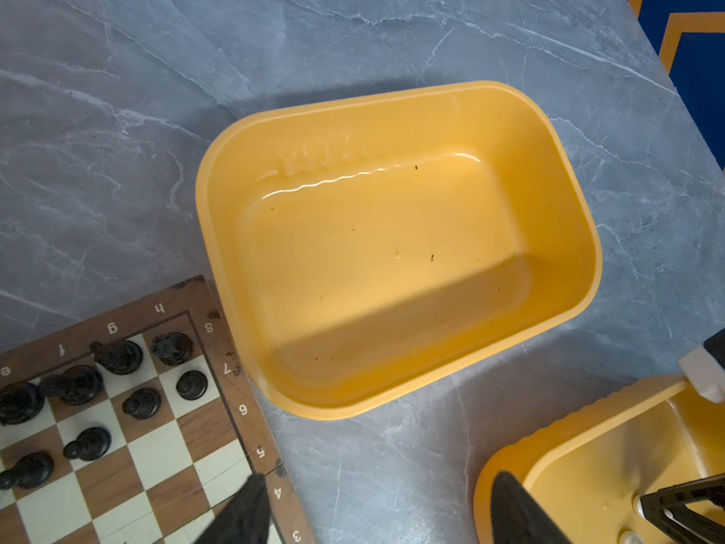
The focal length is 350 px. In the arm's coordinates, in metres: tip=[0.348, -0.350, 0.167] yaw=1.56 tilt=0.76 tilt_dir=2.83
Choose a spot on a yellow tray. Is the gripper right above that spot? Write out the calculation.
Yellow tray: pixel (400, 232)
Going straight down, the gripper lands at: (317, 433)
Gap right in the picture ≈ 0.058 m
Gap up in the picture ≈ 0.138 m
Picture right, in the arm's axes = (cos(yaw), sin(yaw)) = (cos(1.56), sin(1.56)) = (0.011, 1.000)
Picture up, in the arm's axes = (-sin(yaw), cos(yaw)) = (-1.000, 0.011)
Move = gap right · picture right + gap up · picture up = 0.058 · (0.011, 1.000) + 0.138 · (-1.000, 0.011) = (-0.137, 0.060) m
Goal = tip + move = (0.348, -0.350) + (-0.137, 0.060) = (0.211, -0.290) m
Length of the move = √((-0.137)² + 0.060²) = 0.150 m
Lined up (within 0.02 m)? 0.150 ≥ 0.02, so no
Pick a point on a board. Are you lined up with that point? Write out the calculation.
Board: pixel (86, 540)
Going straight down, the gripper lands at: (317, 433)
Gap right in the picture ≈ -0.117 m
Gap up in the picture ≈ -0.042 m
Picture right, in the arm's axes = (cos(yaw), sin(yaw)) = (cos(1.56), sin(1.56)) = (0.011, 1.000)
Picture up, in the arm's axes = (-sin(yaw), cos(yaw)) = (-1.000, 0.011)
Move = gap right · picture right + gap up · picture up = -0.117 · (0.011, 1.000) + (-0.042) · (-1.000, 0.011) = (0.041, -0.117) m
Goal = tip + move = (0.348, -0.350) + (0.041, -0.117) = (0.389, -0.467) m
Length of the move = √(0.041² + (-0.117)²) = 0.124 m
Lined up (within 0.02 m)? 0.124 ≥ 0.02, so no
